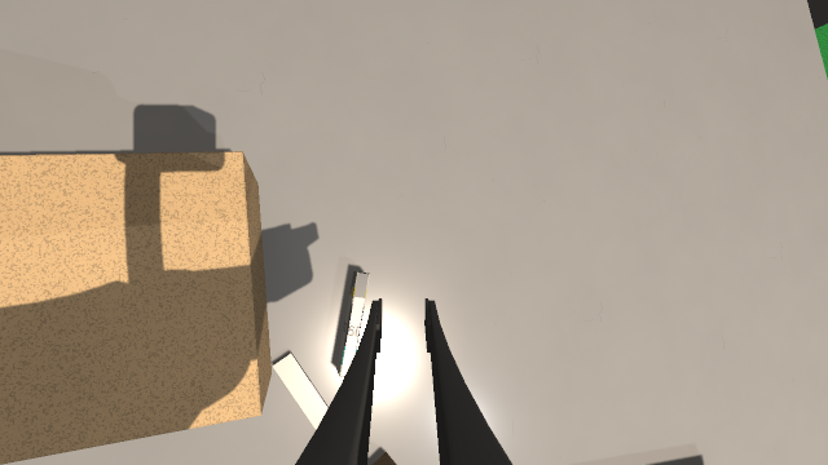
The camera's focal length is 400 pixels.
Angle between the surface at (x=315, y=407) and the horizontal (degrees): 0
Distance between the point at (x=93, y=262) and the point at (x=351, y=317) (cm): 15.5
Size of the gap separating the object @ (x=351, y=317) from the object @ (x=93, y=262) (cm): 4.7
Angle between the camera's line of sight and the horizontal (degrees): 73
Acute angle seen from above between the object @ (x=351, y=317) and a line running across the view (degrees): 81
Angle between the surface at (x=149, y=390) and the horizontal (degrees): 0
